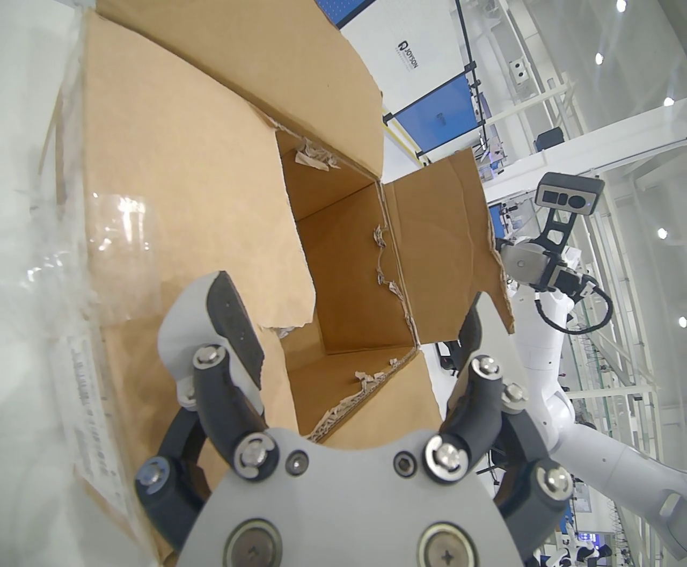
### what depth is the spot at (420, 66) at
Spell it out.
Two hundred thirty-five centimetres.

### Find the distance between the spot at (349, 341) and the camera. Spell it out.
Thirty-eight centimetres.

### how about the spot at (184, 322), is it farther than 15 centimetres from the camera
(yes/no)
No.

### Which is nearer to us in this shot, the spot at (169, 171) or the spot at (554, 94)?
The spot at (169, 171).

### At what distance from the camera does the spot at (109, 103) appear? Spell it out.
Ten centimetres.

